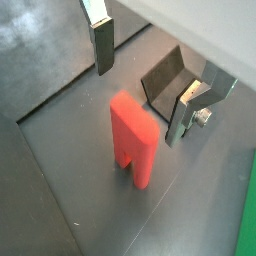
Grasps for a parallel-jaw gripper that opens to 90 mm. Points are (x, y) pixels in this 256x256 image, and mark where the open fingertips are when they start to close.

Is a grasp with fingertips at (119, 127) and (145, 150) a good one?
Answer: No

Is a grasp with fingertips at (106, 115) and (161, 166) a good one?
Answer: Yes

